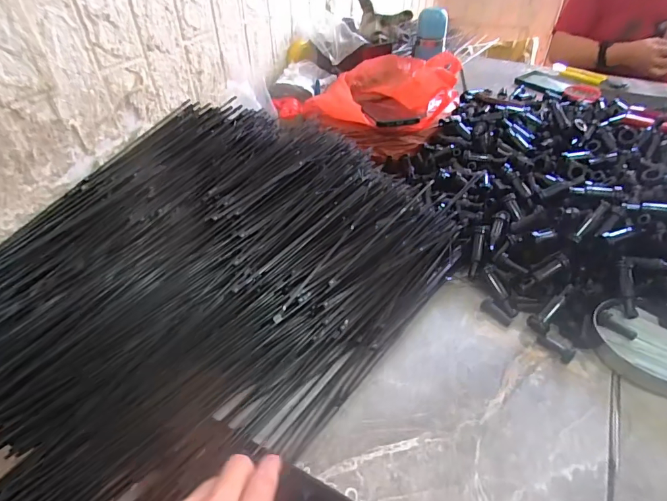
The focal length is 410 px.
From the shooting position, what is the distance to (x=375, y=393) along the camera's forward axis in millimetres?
415

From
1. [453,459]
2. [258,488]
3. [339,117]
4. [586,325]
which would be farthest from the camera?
[339,117]

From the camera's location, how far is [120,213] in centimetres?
52.0

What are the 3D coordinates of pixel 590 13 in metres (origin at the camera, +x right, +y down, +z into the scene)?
(0.737, -0.678, 1.168)

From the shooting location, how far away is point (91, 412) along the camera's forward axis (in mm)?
372

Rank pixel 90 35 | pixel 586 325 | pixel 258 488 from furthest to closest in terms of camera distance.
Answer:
1. pixel 90 35
2. pixel 586 325
3. pixel 258 488

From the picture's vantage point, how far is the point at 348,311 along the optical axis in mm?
457

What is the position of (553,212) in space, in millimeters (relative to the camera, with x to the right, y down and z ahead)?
(292, -50, 542)

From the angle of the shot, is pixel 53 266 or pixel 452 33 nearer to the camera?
pixel 53 266

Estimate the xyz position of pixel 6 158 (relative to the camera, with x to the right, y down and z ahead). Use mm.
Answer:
(-382, -107, 477)

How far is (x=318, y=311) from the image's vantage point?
0.444 metres

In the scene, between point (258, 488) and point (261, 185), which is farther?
point (261, 185)

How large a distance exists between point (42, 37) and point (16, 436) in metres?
0.425

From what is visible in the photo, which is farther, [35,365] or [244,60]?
[244,60]

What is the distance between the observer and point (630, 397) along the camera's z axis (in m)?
0.412

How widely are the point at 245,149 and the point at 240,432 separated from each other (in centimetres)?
39.4

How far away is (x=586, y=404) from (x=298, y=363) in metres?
0.292

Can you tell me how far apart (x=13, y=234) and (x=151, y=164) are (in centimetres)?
18.6

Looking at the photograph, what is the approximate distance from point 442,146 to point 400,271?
11.72 inches

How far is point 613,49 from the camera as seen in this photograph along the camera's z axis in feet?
3.611

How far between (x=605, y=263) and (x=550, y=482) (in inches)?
10.73

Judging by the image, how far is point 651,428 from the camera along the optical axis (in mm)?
389

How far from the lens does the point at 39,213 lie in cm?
51.4
